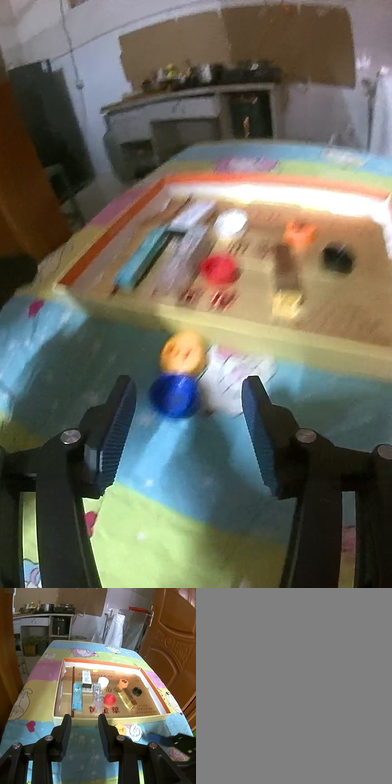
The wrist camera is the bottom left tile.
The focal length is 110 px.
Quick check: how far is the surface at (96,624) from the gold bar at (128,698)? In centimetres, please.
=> The segment joining the surface at (96,624) and the gold bar at (128,698) has a length of 198.6 cm.
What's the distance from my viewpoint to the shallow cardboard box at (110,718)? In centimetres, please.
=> In this image, the depth of the shallow cardboard box at (110,718) is roughly 20.3 cm.
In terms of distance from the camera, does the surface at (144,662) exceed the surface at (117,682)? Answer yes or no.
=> yes
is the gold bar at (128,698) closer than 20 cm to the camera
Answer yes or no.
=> no
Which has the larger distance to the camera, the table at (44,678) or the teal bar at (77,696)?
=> Of the table at (44,678) and the teal bar at (77,696), the more distant from the viewpoint is the table.
